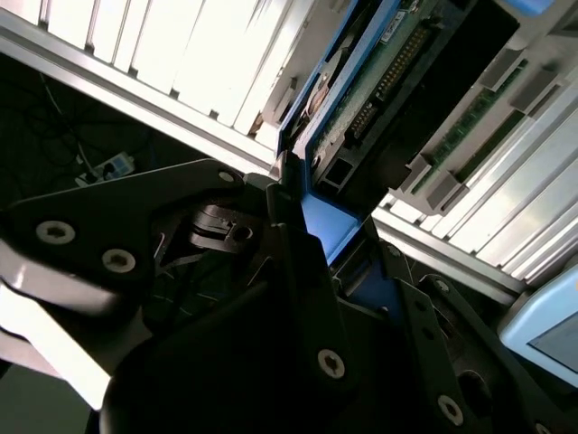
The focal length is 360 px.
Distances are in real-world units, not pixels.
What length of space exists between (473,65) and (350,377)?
0.089m

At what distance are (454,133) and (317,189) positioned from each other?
0.793 ft

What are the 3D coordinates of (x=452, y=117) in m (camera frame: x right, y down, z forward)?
(0.148, -0.089, 0.320)

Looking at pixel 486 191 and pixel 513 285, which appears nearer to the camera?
pixel 486 191

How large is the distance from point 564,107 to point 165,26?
0.358 metres

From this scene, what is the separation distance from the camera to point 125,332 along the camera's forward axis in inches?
2.65

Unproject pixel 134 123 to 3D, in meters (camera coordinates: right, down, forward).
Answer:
(-0.521, -0.311, 1.204)

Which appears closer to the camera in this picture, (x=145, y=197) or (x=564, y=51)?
(x=145, y=197)

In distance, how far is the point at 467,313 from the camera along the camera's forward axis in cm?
10.9

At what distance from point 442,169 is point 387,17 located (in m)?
0.248

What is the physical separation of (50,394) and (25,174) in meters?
1.030

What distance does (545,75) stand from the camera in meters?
0.286

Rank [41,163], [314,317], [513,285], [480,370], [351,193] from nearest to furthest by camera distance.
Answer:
[314,317] → [480,370] → [351,193] → [513,285] → [41,163]

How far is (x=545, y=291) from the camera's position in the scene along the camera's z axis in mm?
387

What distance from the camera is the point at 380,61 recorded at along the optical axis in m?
0.118

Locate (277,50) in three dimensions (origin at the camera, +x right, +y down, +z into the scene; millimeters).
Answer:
(-9, -142, 305)

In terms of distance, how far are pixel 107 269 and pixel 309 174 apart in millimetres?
84

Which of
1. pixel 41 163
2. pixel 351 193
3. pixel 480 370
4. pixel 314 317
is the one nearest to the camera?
pixel 314 317

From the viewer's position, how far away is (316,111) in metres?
0.175

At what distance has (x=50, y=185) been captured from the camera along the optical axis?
1.317 meters

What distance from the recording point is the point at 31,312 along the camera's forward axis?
6.6 cm

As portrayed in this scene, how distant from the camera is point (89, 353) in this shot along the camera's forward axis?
0.061 metres

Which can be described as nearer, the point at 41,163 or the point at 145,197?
the point at 145,197
